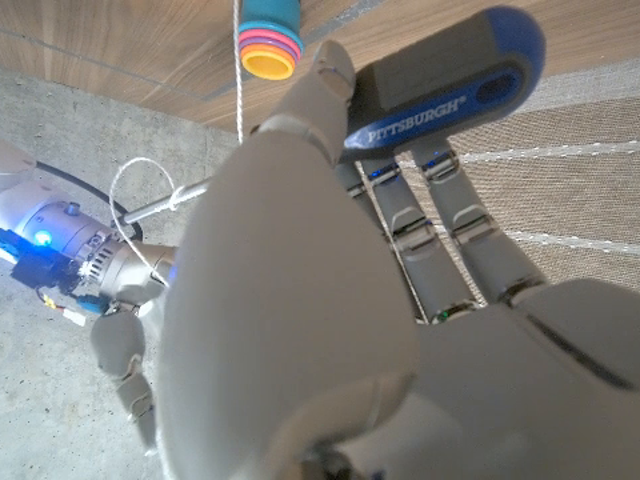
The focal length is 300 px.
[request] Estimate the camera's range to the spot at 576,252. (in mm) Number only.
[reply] 372
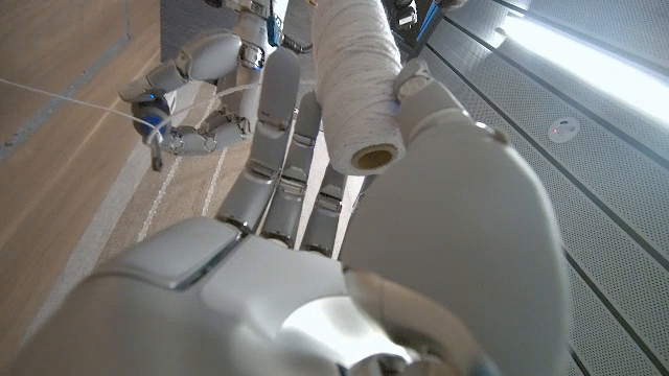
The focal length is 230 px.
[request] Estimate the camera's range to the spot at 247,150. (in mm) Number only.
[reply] 827
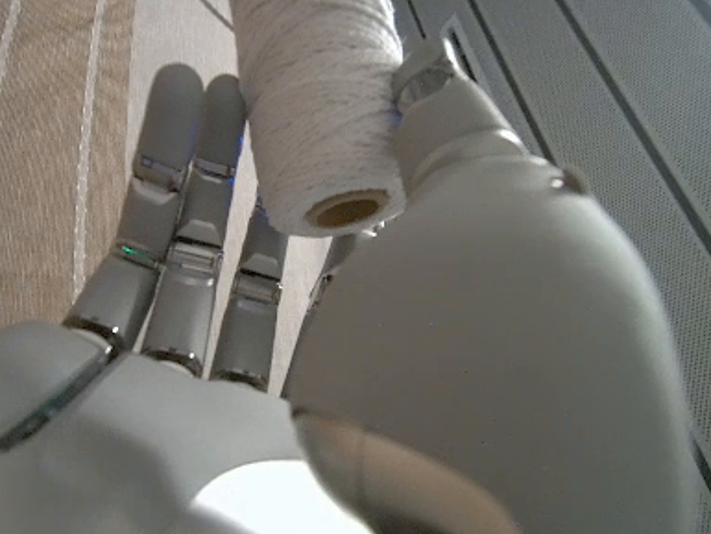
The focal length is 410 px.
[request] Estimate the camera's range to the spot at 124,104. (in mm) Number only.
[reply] 557
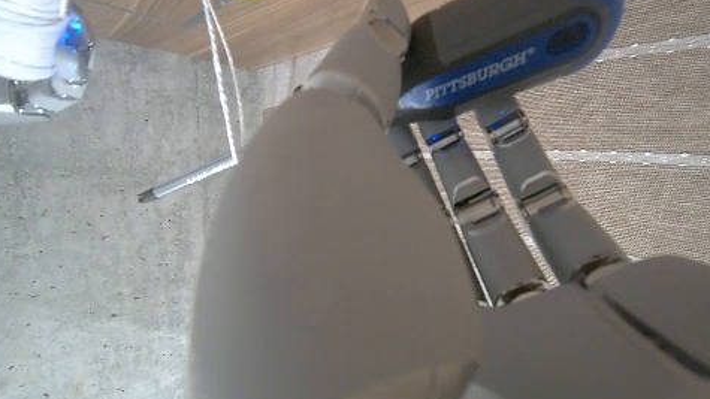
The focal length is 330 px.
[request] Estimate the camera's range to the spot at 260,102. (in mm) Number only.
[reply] 941
